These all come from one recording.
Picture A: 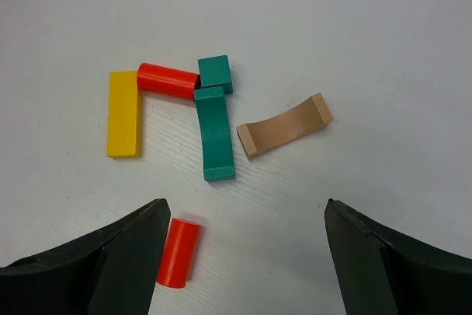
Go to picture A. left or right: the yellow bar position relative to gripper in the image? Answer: Left.
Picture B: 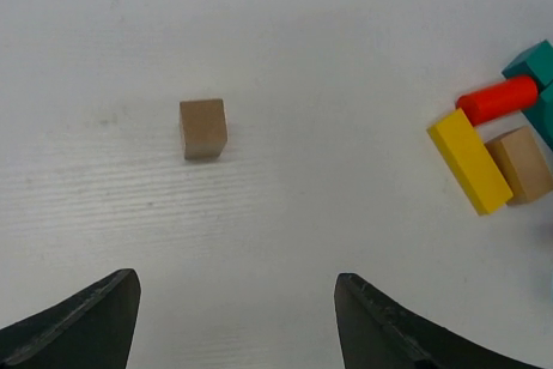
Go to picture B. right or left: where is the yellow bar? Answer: Right.
